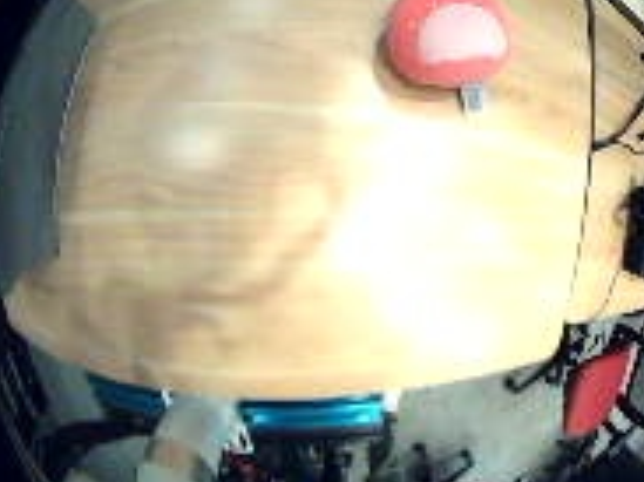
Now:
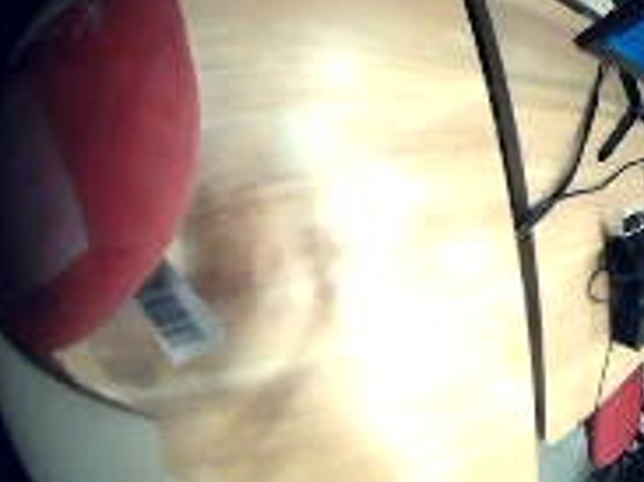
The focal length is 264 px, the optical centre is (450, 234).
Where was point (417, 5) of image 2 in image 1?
[564, 7]
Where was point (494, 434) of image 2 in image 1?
[553, 253]
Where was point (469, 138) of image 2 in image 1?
[577, 82]
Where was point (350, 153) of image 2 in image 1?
[530, 63]
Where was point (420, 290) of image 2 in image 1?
[544, 137]
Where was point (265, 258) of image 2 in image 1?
[489, 87]
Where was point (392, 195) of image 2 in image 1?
[543, 89]
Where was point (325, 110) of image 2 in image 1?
[523, 40]
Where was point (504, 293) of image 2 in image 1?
[578, 165]
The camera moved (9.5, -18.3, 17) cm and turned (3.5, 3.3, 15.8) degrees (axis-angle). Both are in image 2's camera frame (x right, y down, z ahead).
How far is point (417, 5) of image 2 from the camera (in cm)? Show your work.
Match in image 1: (564, 7)
Lens distortion: too large to triangulate
Depth by eye ≈ 19.4 cm
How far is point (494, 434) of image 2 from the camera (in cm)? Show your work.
Match in image 1: (553, 253)
Lens distortion: too large to triangulate
Depth by eye ≈ 21.8 cm
